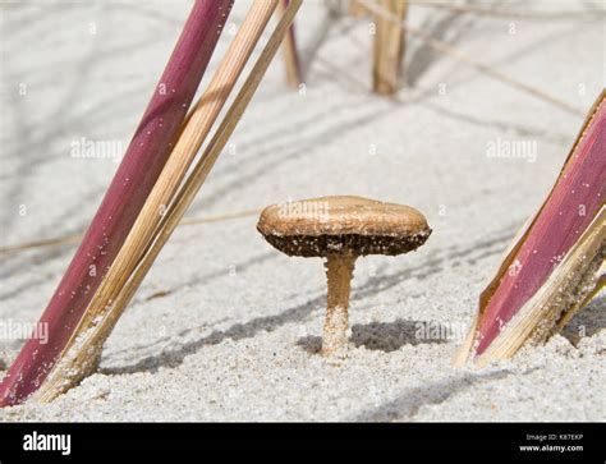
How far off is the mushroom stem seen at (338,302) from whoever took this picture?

26 cm

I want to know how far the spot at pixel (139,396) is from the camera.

25 cm

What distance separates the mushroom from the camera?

24 cm

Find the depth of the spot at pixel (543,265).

25 cm

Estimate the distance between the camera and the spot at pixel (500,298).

25 cm

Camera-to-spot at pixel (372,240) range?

24 cm

